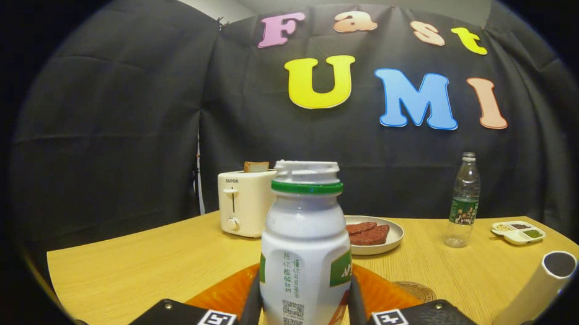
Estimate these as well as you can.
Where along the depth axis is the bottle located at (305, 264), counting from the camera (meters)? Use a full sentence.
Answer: The distance from the camera to the bottle located at (305, 264) is 0.082 m.
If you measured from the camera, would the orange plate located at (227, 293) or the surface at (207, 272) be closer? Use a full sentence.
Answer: Of the orange plate located at (227, 293) and the surface at (207, 272), nearest the camera position is the orange plate located at (227, 293).
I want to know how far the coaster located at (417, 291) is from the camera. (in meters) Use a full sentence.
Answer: The camera is separated from the coaster located at (417, 291) by 0.154 m.
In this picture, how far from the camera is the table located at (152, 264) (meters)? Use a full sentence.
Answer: In camera coordinates, the table located at (152, 264) has a depth of 0.232 m.
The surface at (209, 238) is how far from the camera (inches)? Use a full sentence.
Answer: The surface at (209, 238) lies at roughly 15.2 in from the camera.
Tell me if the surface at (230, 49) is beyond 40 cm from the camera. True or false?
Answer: true
